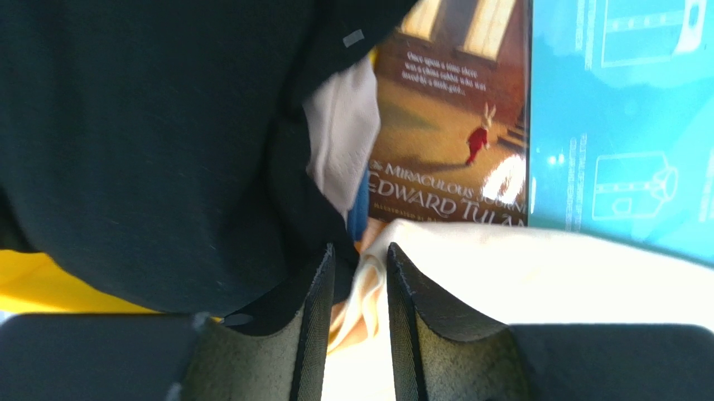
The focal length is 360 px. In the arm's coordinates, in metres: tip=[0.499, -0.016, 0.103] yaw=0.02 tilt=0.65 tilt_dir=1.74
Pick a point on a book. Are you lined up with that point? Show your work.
Book: at (444, 126)
Going straight down, the gripper lands at: (360, 250)
Gap right in the picture ≈ 0.039 m
Gap up in the picture ≈ 0.049 m
Picture right, in the arm's axes = (cos(yaw), sin(yaw)) = (cos(0.02), sin(0.02)) = (1.000, 0.020)
Picture up, in the arm's axes = (-sin(yaw), cos(yaw)) = (-0.020, 1.000)
Move = gap right × picture right + gap up × picture up = 0.039 × (1.000, 0.020) + 0.049 × (-0.020, 1.000) = (0.038, 0.050) m
Goal = tip + move = (0.499, -0.016) + (0.038, 0.050) = (0.537, 0.034) m
Length of the move = √(0.038² + 0.050²) = 0.063 m
Lined up (within 0.02 m)? 0.063 ≥ 0.02, so no
